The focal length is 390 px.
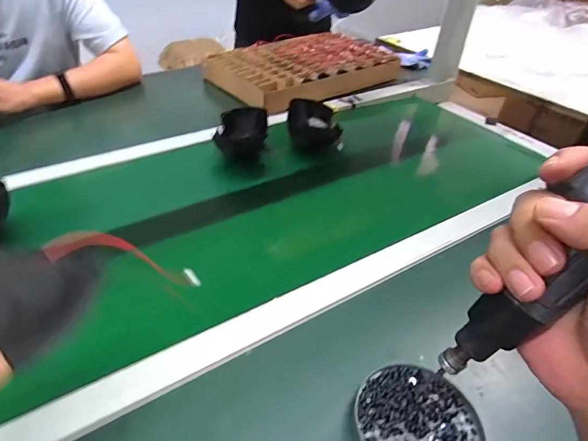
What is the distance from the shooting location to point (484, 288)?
8.60 inches

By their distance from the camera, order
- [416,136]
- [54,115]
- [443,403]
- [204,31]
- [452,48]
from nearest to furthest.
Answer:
[443,403]
[54,115]
[452,48]
[416,136]
[204,31]

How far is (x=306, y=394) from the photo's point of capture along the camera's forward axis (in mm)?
541

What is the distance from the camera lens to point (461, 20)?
1.041 m

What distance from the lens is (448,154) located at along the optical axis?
1271 mm

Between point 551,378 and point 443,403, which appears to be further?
point 443,403

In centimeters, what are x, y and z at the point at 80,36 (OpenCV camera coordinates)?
(-52.0, -44.7, 90.7)

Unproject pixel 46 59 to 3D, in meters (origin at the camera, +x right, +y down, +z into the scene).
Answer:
(-0.621, -0.402, 0.930)

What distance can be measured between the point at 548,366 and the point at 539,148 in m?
0.966

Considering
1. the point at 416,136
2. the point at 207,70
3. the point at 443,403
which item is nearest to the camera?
the point at 443,403

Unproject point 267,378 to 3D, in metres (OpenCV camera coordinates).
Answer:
(-0.038, 0.221, 0.544)

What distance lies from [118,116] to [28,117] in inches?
7.70

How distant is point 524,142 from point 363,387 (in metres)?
0.927

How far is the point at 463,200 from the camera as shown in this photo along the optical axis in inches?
53.33

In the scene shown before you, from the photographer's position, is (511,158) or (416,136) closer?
(511,158)

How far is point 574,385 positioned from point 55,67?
1175 millimetres

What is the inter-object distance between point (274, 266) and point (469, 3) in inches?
33.33

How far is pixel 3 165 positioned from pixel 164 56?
168.8 cm

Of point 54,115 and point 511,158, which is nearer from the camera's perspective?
point 54,115

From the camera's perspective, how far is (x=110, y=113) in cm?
93.8

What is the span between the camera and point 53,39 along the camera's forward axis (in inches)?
35.76

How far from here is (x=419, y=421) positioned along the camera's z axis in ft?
1.230

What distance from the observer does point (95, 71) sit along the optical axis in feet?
2.895
